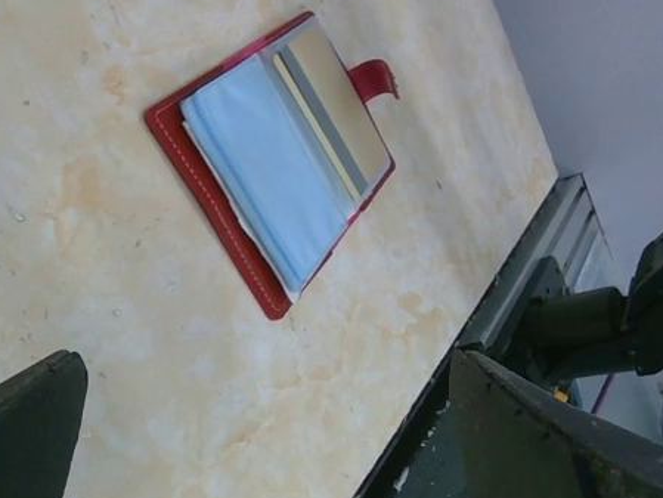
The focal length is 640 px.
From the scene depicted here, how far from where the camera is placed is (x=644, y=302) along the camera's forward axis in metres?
0.433

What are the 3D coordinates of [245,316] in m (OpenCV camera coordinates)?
(-0.037, 0.029, 0.266)

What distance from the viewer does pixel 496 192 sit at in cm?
54.1

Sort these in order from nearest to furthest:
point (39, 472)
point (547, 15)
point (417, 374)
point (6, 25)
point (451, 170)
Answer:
point (39, 472) → point (6, 25) → point (417, 374) → point (451, 170) → point (547, 15)

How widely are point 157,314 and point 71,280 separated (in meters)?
0.036

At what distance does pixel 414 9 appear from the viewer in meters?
0.493

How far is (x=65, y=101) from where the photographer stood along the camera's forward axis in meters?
0.220

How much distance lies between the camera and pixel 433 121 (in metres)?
0.471

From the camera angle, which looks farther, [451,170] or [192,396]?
[451,170]

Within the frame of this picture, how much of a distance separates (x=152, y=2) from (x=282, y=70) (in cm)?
7.2

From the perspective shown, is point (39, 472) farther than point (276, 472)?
No

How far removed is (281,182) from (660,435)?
2.146ft

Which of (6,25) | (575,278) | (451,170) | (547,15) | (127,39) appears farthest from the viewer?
(547,15)

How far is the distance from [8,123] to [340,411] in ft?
0.628

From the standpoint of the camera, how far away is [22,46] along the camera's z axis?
0.211m

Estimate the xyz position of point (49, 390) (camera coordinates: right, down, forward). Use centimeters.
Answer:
(-5.5, 2.8, 11.9)

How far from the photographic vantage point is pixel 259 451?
25.3 centimetres

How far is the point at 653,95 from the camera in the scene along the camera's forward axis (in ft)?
2.308

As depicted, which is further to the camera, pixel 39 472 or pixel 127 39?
pixel 127 39

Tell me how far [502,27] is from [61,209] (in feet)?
1.856

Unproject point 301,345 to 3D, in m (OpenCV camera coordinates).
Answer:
(-0.014, 0.044, 0.292)

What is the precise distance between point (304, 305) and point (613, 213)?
1.892 feet

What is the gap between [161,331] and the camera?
0.750 feet
